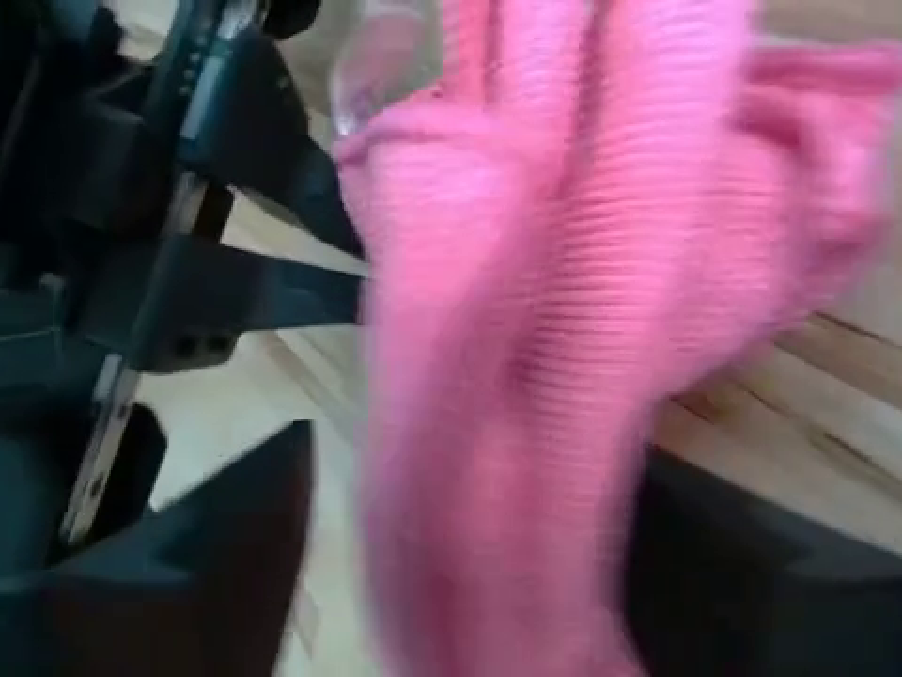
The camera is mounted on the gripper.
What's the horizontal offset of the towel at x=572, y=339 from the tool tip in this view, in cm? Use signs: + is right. 1.5
